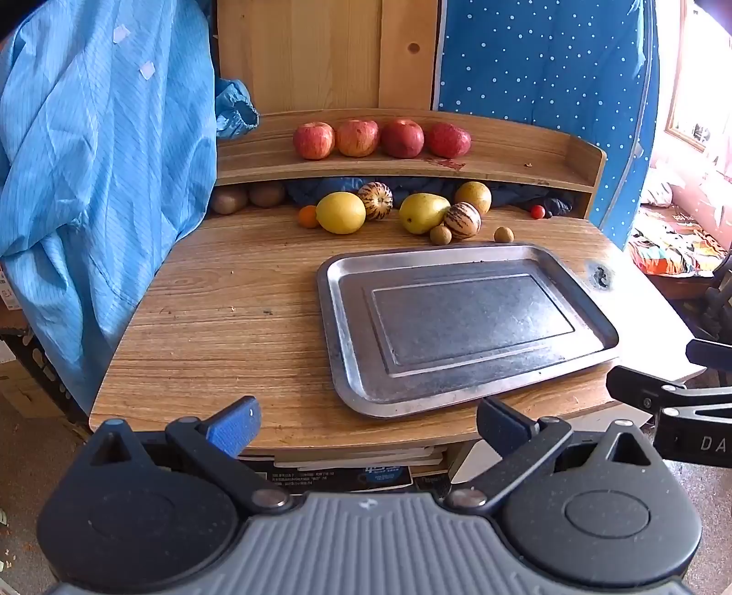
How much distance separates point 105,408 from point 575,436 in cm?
32.7

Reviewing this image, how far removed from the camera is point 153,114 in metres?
0.293

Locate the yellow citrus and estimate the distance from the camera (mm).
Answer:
(341, 213), 401 mm

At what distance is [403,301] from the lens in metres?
0.338

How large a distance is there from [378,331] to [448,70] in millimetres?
451

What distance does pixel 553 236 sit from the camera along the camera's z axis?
45.9 cm

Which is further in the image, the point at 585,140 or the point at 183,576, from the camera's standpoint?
the point at 585,140

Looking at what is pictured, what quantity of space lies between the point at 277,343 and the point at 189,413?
99mm

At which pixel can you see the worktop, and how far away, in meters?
(220, 320), 0.309 meters

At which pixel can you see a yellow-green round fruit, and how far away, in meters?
[474,197], 0.448 meters

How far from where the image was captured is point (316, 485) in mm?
331

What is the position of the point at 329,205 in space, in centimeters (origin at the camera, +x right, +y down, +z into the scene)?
(-4.8, -13.7, 40.1)

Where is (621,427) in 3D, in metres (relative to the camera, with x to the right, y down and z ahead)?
(0.076, 0.033, 0.077)

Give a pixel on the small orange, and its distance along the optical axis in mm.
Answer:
(308, 216), 428 mm

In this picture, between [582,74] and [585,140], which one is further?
[585,140]

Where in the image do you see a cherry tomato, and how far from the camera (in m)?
(538,212), 0.489 m

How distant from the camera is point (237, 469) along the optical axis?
0.068m

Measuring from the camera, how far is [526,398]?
0.254 meters

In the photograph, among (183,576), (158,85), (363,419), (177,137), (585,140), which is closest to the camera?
(183,576)

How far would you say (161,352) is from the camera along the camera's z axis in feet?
0.904

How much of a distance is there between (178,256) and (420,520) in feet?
1.450

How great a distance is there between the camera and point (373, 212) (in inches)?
17.20

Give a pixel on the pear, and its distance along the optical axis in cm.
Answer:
[423, 213], 40.4 cm
